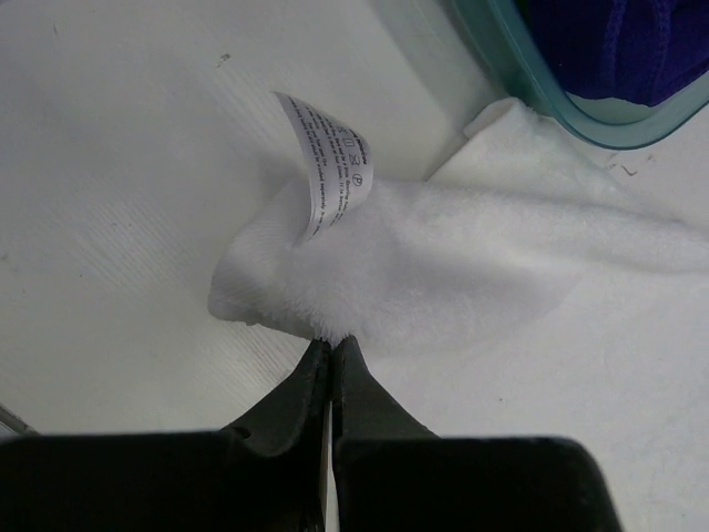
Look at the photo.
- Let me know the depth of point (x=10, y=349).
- about 9.6 inches
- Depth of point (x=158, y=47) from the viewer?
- about 9.4 inches
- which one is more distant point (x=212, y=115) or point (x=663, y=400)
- point (x=663, y=400)
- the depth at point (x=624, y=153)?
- about 13.1 inches
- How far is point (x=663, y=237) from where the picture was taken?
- about 13.0 inches
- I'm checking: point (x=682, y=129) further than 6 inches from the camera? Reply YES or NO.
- YES
